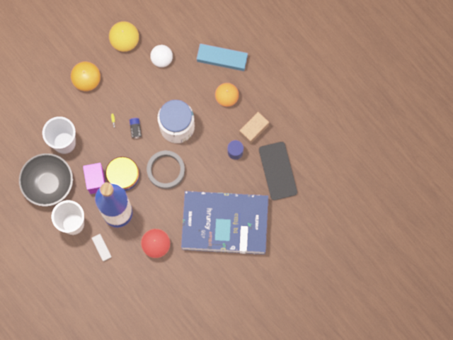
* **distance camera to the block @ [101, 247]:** 3.08 m
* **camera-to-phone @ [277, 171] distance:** 3.13 m
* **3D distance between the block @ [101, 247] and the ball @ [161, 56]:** 0.51 m
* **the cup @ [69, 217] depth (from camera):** 3.11 m
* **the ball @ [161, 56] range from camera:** 3.15 m
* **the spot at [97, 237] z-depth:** 3.09 m
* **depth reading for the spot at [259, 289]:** 3.07 m
